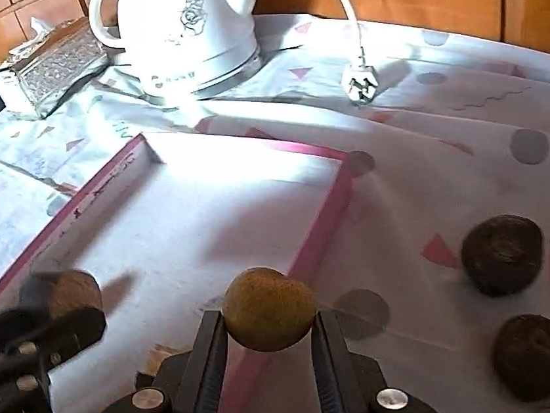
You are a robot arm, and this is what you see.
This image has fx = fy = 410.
1. What's the grasp width for the small yellow fruit at (268, 311)? I need it in cm. No need to be exact.
3cm
2. What is the distance between the camera and the small yellow fruit at (268, 311)? I need it in cm. No need to be exact.
11cm
3. Is it the tray at (180, 213) or the white kettle at (187, 26) that's farther from the camera?
the white kettle
